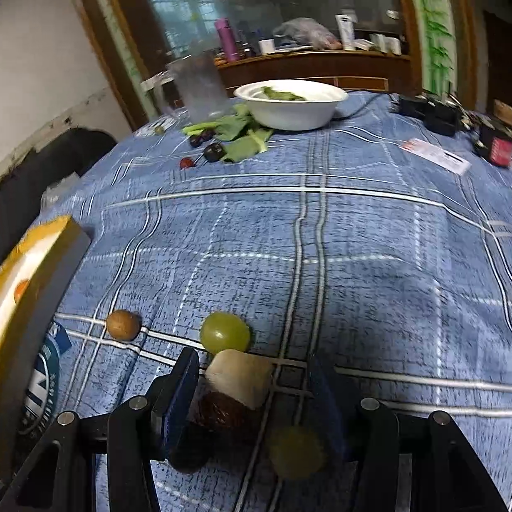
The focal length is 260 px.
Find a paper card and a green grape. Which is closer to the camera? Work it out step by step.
Paper card: pixel (427, 151), depth ≈ 22.1 cm
Green grape: pixel (224, 331), depth ≈ 13.0 cm
Compare the depths: 13.0 < 22.1
Closer to the camera: green grape
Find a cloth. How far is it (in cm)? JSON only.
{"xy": [443, 286], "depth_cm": 10.9}
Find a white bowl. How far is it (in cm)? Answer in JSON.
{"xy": [312, 113], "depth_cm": 25.5}
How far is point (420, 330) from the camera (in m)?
0.118
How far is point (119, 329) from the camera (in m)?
0.150
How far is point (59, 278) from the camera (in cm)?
20.7
